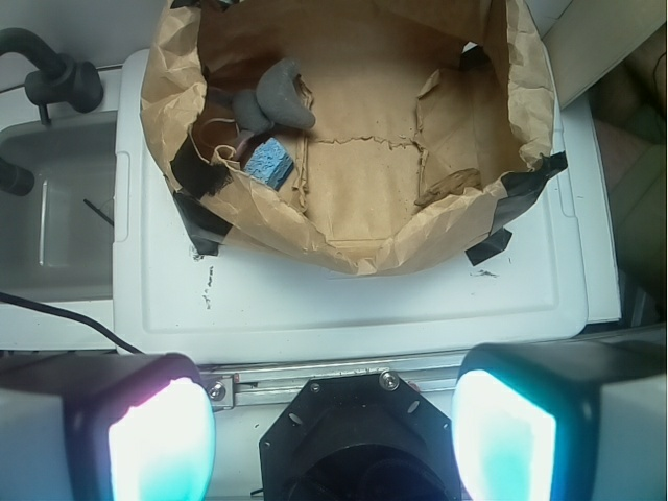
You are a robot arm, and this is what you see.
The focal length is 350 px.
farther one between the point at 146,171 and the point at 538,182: point at 146,171
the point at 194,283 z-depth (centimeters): 29.6
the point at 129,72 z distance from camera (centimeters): 31.4
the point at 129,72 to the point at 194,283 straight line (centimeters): 21.3
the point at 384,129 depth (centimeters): 30.5
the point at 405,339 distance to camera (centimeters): 29.4
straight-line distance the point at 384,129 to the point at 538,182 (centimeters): 15.9
